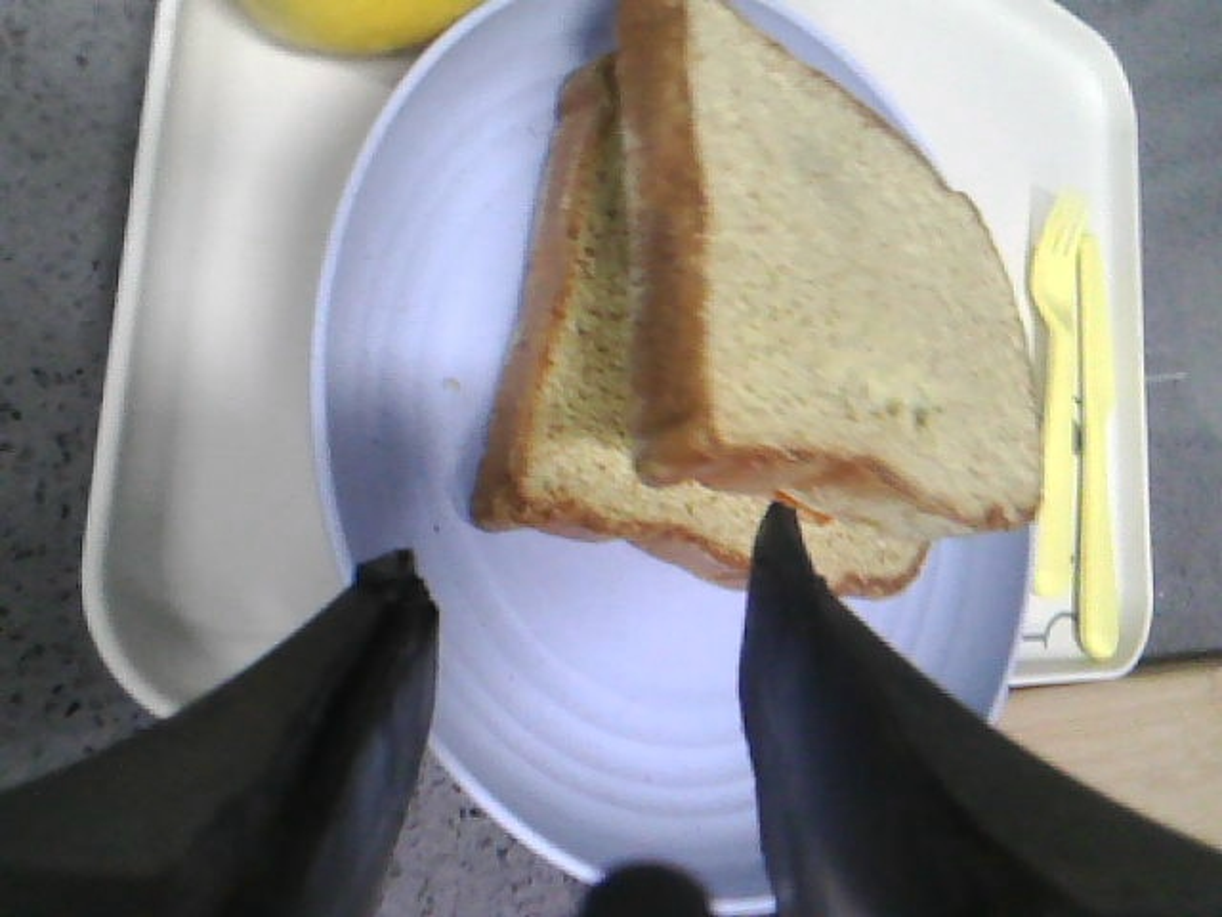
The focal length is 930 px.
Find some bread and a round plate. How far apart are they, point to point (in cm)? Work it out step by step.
Bread: at (829, 352), depth ≈ 19.9 cm
Round plate: at (587, 725), depth ≈ 21.9 cm
Difference across the image ≈ 10.0 cm
Depth difference = 21.9 − 19.9 = 2.0 cm
Straight-line distance = √(difference across the image² + depth difference²) = √(10.0² + 2.0²) = 10.2 cm
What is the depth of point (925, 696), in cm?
8.6
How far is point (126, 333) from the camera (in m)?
0.17
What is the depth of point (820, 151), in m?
0.22
